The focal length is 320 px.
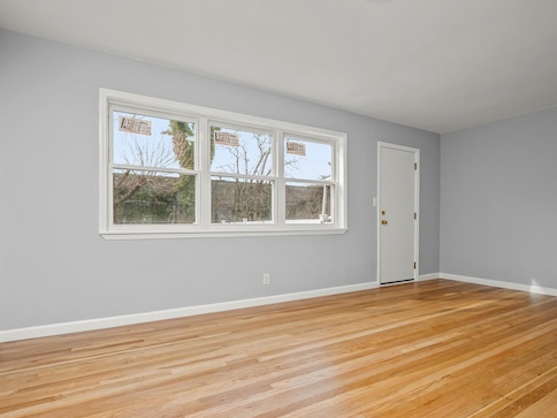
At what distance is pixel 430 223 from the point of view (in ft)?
18.5

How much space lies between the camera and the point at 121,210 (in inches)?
118

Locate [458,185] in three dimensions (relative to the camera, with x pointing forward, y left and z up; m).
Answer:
(5.53, -3.02, 0.38)

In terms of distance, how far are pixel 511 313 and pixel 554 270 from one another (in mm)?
1539

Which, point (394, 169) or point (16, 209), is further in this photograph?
point (394, 169)

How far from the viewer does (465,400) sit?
1785mm

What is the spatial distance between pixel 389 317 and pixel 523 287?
107 inches

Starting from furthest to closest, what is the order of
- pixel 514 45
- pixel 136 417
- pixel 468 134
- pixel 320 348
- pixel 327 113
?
pixel 468 134 → pixel 327 113 → pixel 514 45 → pixel 320 348 → pixel 136 417

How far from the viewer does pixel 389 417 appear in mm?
1605

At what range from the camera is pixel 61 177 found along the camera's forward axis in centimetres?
270

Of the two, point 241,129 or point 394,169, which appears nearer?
point 241,129

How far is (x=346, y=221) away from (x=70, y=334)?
11.3 feet

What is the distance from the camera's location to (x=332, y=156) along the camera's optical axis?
14.9 ft

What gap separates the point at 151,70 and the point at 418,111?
354 cm

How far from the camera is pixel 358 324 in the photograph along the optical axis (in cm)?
309

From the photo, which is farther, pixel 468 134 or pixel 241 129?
pixel 468 134

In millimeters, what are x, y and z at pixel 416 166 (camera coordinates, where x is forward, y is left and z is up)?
(5440, -2270, 697)

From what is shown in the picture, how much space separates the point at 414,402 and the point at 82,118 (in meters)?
3.29

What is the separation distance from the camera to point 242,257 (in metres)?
3.60

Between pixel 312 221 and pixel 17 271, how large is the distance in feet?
10.4

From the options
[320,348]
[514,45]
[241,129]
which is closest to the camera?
[320,348]

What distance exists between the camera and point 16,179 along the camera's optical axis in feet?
8.31

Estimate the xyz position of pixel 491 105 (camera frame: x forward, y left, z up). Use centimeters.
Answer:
(442, -282, 136)
